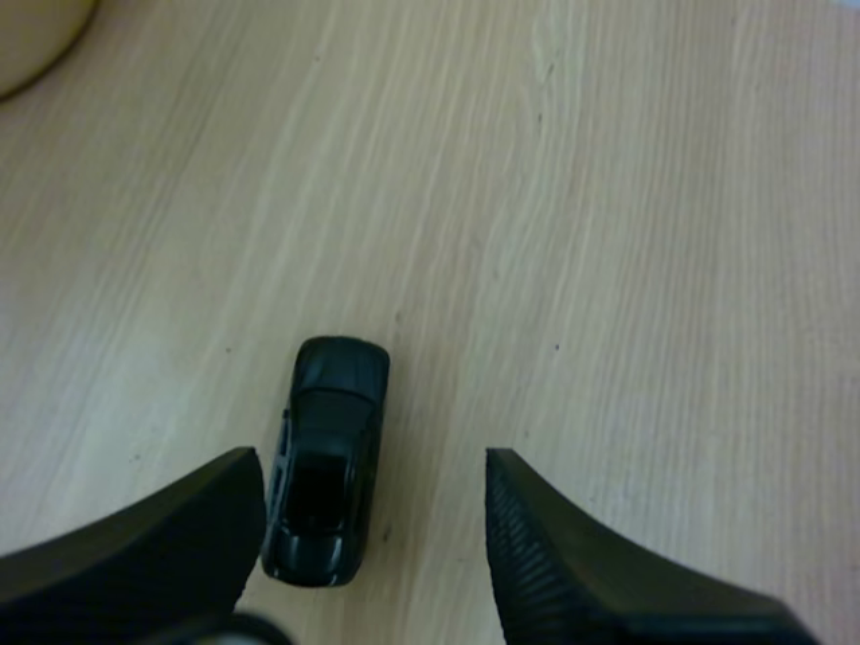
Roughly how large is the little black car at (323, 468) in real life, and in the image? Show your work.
Physical size ≈ 6.6 cm
Opposite edges: (308, 585), (342, 336)
Size in the image = sqrt((342 - 308)^2 + (585 - 336)^2) = 251 px
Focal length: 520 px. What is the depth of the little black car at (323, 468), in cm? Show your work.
Depth = focal length * physical size / size in the image = 520 * 6.6 / 251 = 13.7 cm
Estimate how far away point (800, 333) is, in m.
0.179
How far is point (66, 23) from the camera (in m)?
0.172
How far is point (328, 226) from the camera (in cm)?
17.4
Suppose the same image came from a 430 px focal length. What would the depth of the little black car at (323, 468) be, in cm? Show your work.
Depth = focal length * physical size / size in the image = 430 * 6.6 / 251 = 11.3 cm
